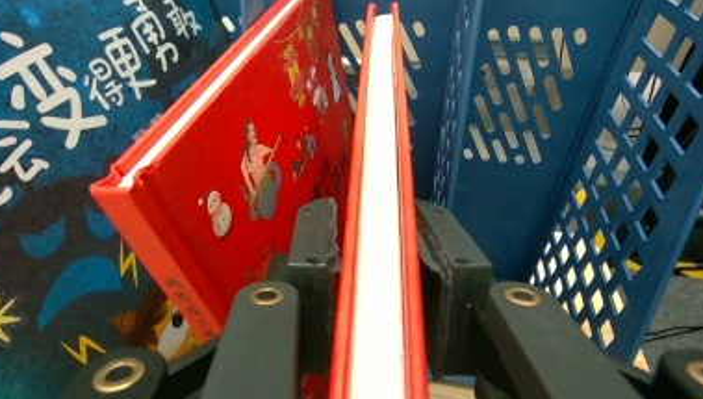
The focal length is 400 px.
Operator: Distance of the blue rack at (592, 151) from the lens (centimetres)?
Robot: The camera is 22.9 centimetres from the blue rack at (592, 151).
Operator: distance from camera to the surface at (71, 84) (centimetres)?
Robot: I'd say 14.8 centimetres.
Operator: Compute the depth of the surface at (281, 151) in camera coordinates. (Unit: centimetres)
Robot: It's roughly 14.7 centimetres from the lens.
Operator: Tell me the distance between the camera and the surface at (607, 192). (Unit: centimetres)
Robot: The camera is 20.8 centimetres from the surface at (607, 192).
